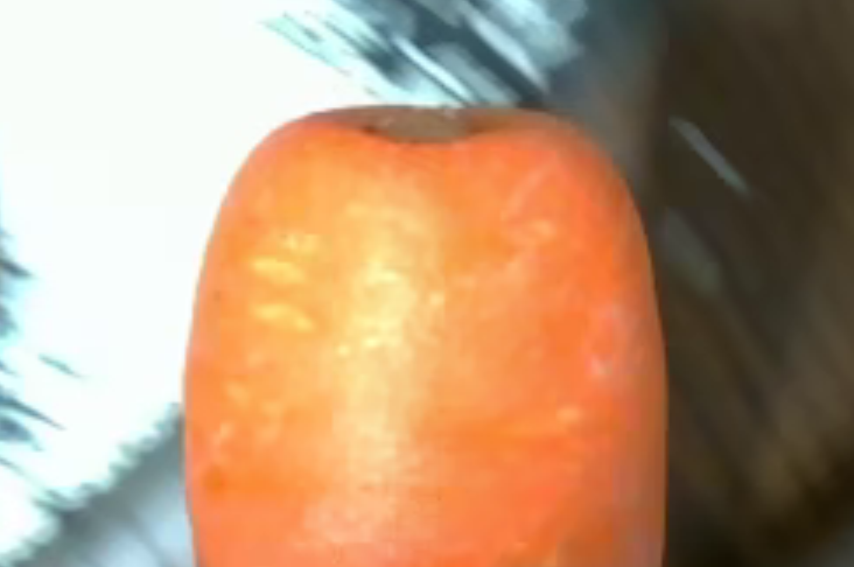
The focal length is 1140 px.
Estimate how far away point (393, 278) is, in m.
0.066
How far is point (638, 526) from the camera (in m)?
0.073
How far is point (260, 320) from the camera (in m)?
0.069
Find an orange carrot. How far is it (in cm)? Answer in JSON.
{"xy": [425, 348], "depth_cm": 6.6}
